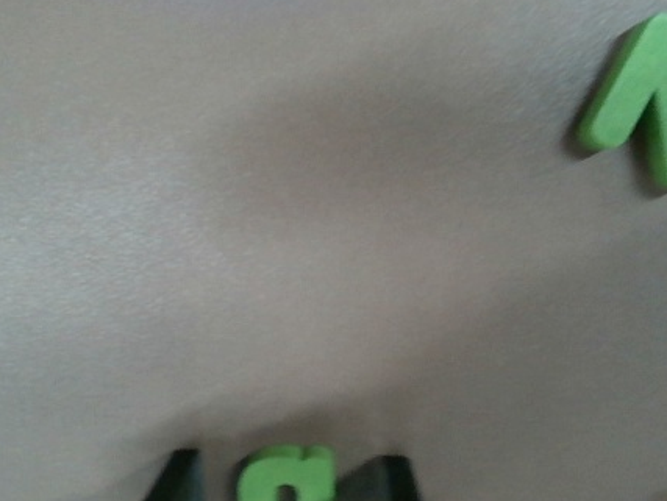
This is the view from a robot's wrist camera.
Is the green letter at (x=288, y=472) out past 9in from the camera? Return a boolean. false
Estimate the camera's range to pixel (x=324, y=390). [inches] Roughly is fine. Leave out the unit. 6
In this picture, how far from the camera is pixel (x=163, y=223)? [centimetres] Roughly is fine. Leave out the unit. 14
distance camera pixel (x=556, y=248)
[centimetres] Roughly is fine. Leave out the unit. 15
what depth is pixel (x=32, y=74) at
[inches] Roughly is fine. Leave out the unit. 6
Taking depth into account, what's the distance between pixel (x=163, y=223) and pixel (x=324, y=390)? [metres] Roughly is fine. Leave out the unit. 0.06
